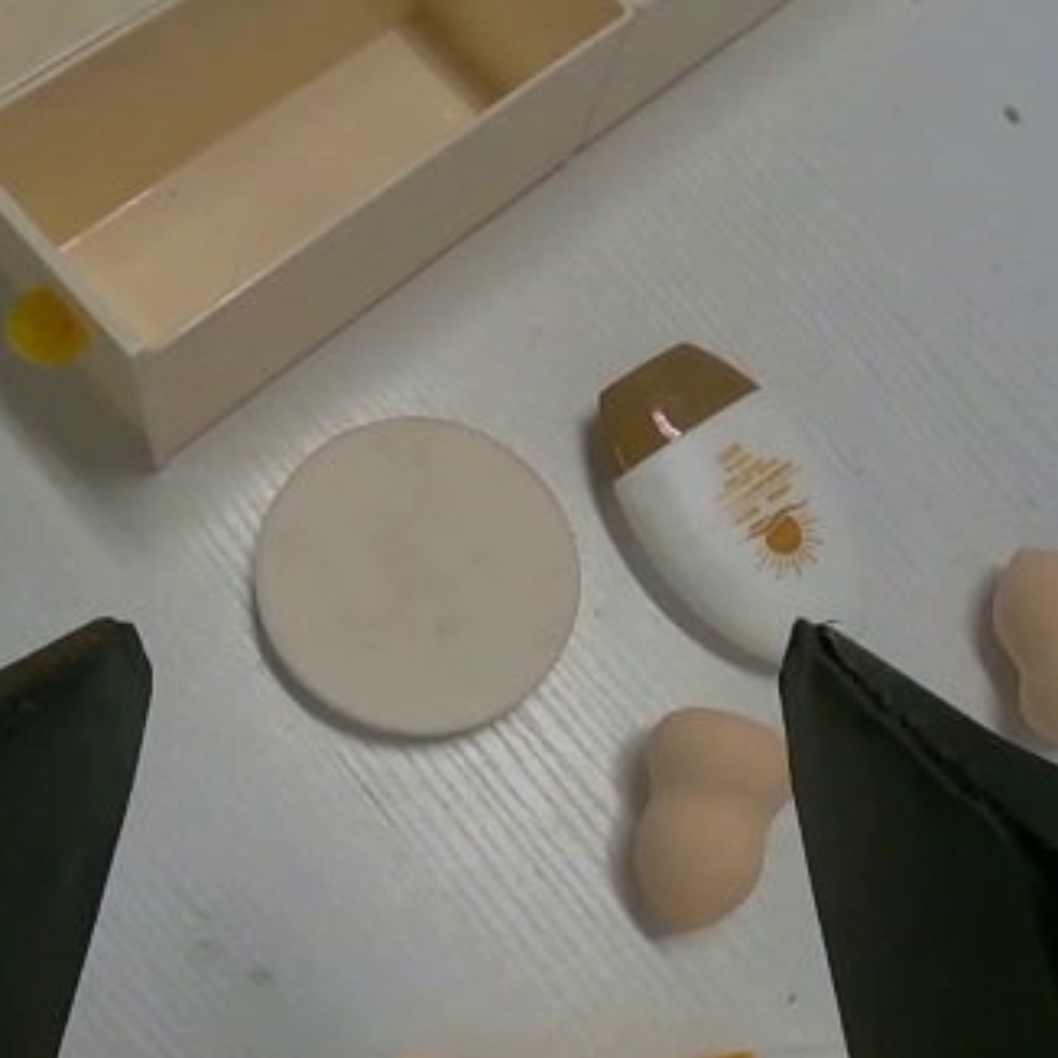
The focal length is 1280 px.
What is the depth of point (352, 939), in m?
0.32
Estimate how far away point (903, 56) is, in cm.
44.8
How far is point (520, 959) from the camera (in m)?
0.33
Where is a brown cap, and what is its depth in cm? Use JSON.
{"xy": [679, 387], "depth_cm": 36.4}
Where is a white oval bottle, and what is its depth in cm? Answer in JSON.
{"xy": [728, 501], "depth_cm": 35.3}
